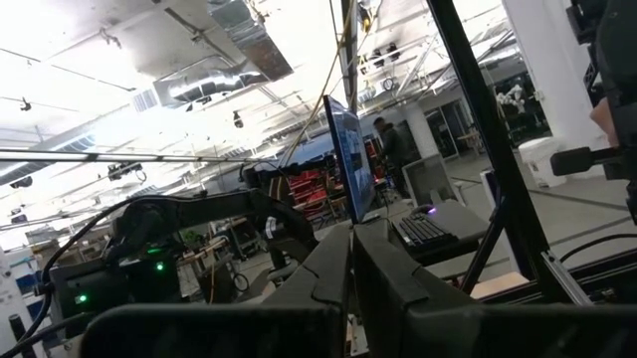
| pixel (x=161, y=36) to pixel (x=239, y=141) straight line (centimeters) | 226.3 |
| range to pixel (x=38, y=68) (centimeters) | 311.4 |
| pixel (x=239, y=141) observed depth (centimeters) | 541.3 |
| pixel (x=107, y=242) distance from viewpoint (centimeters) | 39.9 |
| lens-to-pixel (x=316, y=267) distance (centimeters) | 7.4 |
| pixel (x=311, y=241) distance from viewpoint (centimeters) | 59.2 |
